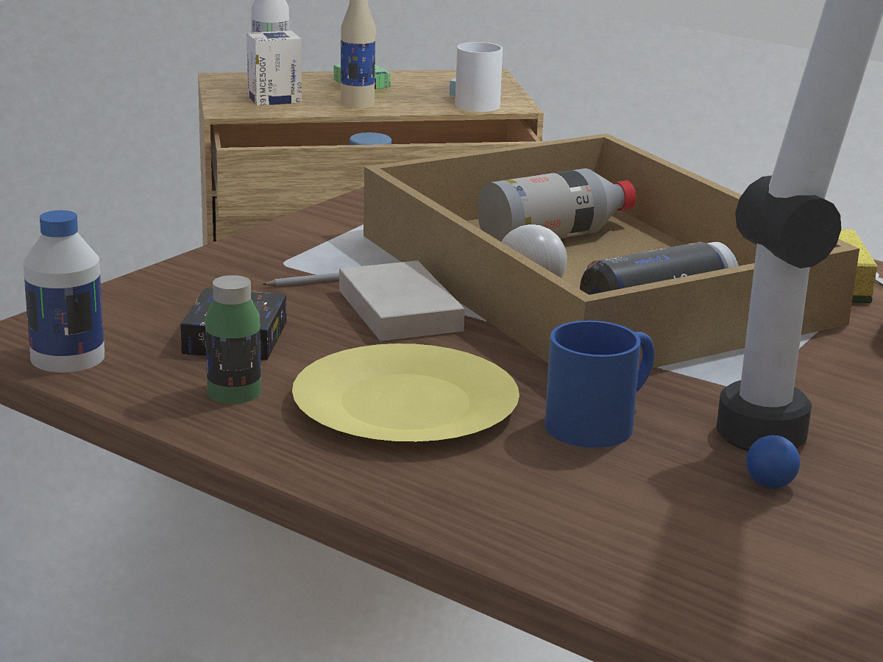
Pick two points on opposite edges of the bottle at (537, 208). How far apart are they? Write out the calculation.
Real span ≈ 17.2 cm
Opposite edges: (478, 217), (635, 194)
Span in the image = √((635 − 478)² + (217 − 194)²) = 159 px
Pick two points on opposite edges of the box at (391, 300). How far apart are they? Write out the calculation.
Real span ≈ 9.2 cm
Opposite edges: (352, 305), (451, 295)
Span in the image = √((451 − 352)² + (305 − 295)²) = 100 px
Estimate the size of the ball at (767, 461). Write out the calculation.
Real span ≈ 3.9 cm
Opposite edges: (746, 461), (800, 461)
Span in the image = 800 − 746 = 54 px
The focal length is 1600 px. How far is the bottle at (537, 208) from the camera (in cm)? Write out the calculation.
Distance from the camera = focal length × real span ÷ span in the image = 1600 × 17.2 ÷ 159 = 173.1 cm
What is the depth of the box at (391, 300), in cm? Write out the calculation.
Distance from the camera = focal length × real span ÷ span in the image = 1600 × 9.2 ÷ 100 = 147.2 cm
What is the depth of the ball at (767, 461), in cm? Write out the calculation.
Distance from the camera = focal length × real span ÷ span in the image = 1600 × 3.9 ÷ 54 = 115.6 cm
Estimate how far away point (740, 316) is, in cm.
140.8
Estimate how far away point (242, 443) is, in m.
1.226
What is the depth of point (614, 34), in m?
6.347
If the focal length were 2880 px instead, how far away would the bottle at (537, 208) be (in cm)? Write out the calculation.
Distance from the camera = focal length × real span ÷ span in the image = 2880 × 17.2 ÷ 159 = 311.5 cm
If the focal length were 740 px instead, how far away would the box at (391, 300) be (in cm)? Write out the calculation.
Distance from the camera = focal length × real span ÷ span in the image = 740 × 9.2 ÷ 100 = 68.1 cm
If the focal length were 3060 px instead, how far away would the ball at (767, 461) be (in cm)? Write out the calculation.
Distance from the camera = focal length × real span ÷ span in the image = 3060 × 3.9 ÷ 54 = 221.0 cm
